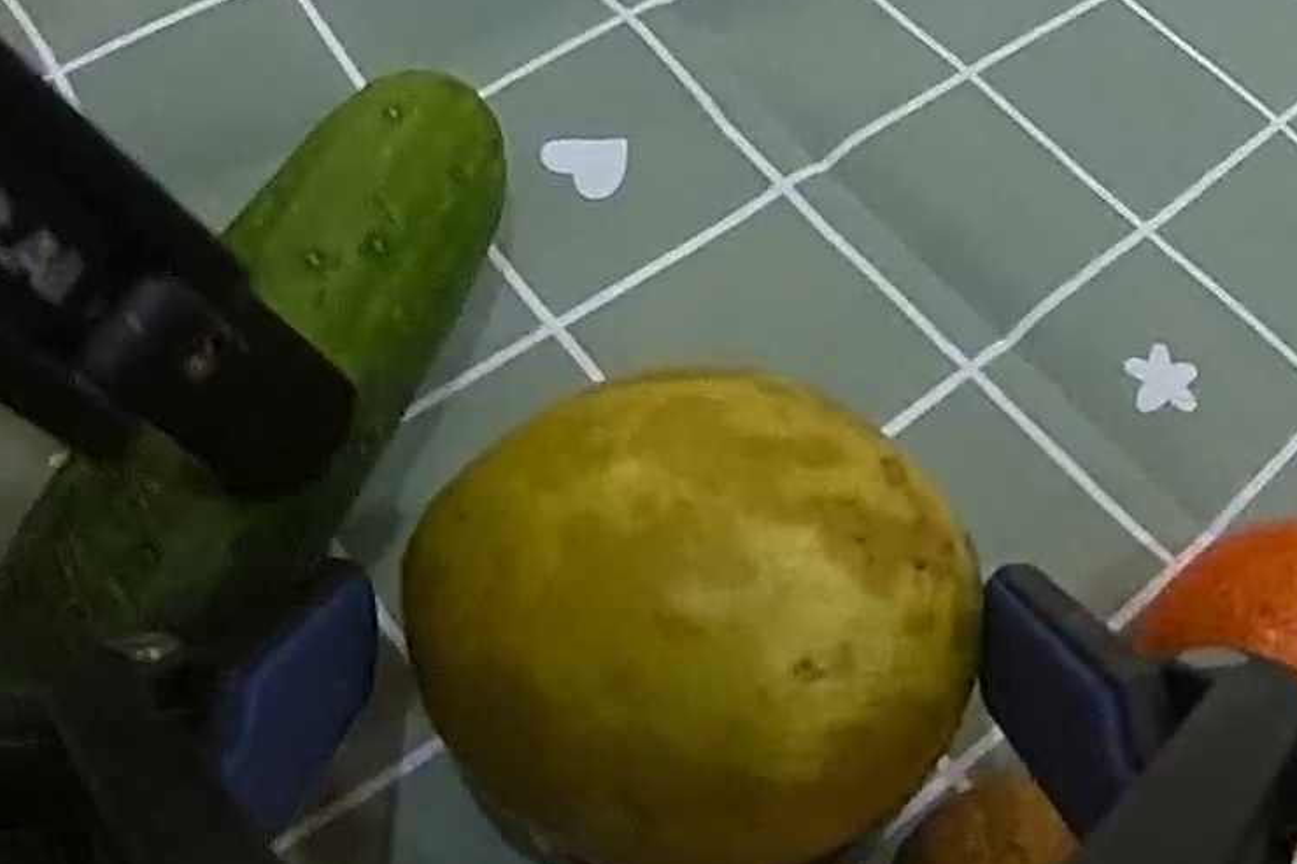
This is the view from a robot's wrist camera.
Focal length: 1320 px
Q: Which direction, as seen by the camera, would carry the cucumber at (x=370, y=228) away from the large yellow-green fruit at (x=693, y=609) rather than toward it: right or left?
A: left
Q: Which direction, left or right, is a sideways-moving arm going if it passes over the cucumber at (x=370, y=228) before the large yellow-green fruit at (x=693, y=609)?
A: right
